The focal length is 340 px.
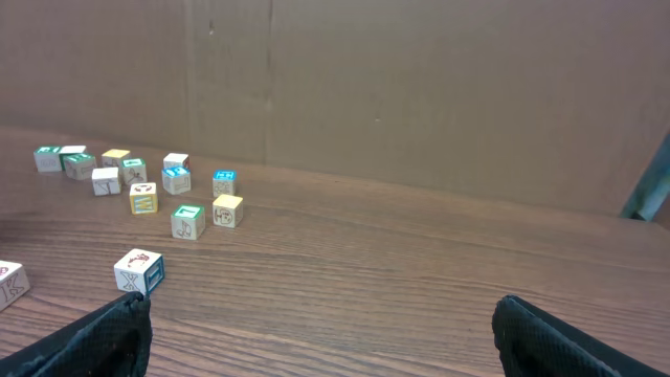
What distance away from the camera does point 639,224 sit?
1.987 ft

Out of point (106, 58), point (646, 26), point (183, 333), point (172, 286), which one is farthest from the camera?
point (106, 58)

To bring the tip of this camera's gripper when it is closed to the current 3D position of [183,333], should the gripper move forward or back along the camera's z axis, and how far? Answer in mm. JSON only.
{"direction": "forward", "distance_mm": 199}

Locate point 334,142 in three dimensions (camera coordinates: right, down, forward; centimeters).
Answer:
(0.5, -7.9, 61.3)

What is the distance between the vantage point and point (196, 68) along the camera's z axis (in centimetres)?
58.2

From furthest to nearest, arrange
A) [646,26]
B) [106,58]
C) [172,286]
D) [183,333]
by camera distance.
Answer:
[106,58], [646,26], [172,286], [183,333]

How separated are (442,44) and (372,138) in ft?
0.611

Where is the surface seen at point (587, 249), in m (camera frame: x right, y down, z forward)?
(0.383, 0.094, 0.504)

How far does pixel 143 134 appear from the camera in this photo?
25.52 inches

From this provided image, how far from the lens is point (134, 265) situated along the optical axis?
12.52 inches

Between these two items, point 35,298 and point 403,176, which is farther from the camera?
point 403,176

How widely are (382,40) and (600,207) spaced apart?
19.91 inches

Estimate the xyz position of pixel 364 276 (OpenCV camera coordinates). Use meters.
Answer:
(0.038, 0.103, 0.390)

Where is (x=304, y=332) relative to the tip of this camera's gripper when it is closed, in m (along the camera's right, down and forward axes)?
(-0.025, 0.098, 0.215)

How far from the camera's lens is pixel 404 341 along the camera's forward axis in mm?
315

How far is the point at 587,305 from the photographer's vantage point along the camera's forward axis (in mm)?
391

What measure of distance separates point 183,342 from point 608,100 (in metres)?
0.683

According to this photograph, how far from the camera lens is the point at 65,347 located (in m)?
0.065

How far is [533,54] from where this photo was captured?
1.715 feet

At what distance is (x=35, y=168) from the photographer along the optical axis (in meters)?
0.524

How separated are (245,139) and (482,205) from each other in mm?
442

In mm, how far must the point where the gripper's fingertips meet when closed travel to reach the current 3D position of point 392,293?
295

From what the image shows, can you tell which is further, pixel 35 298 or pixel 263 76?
pixel 263 76

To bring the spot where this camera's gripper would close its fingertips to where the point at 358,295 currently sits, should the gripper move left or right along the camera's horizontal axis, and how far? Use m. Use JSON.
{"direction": "right", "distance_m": 0.028}

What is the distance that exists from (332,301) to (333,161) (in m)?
0.324

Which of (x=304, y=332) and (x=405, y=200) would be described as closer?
(x=304, y=332)

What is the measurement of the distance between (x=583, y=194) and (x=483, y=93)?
0.276 m
